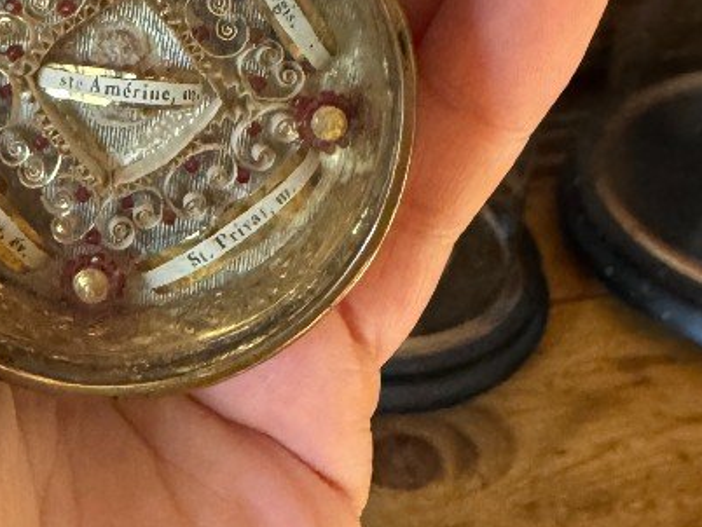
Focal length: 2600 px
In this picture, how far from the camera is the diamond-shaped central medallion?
28.4 cm
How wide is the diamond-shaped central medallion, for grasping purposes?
1.9 cm
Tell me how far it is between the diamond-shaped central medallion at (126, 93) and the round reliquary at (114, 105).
0.2 cm
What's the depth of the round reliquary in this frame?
28.4 cm
